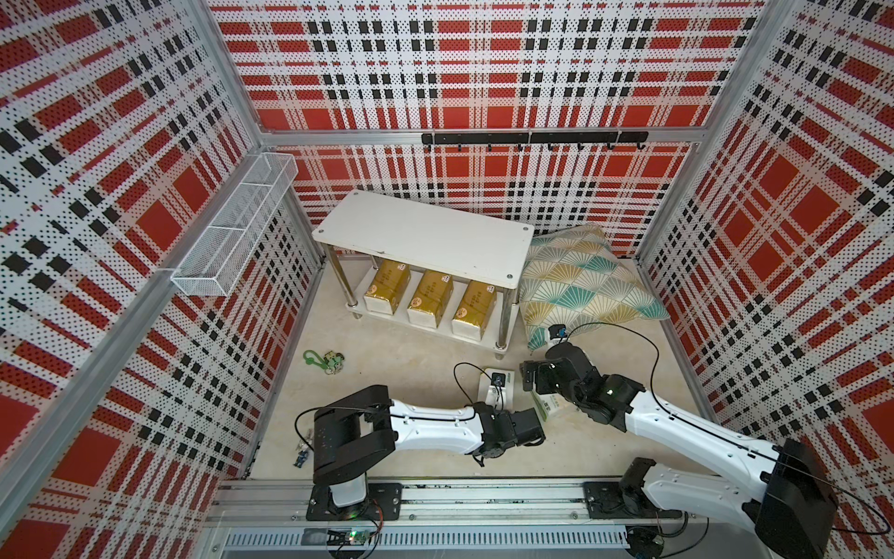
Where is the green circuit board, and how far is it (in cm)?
(334, 537), 73.5 cm
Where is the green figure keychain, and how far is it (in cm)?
(332, 363), 95.4 cm
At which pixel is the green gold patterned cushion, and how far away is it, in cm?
(573, 277), 95.3 cm
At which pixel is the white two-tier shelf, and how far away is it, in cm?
(454, 275), 74.1 cm
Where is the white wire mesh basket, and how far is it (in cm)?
(212, 268), 69.4 cm
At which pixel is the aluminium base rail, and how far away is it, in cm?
(497, 517), 74.3 cm
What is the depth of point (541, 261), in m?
0.997
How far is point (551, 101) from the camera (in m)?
0.865
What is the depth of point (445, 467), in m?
0.799
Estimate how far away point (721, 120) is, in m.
0.868
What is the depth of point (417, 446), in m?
0.488
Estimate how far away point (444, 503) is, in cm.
76.3
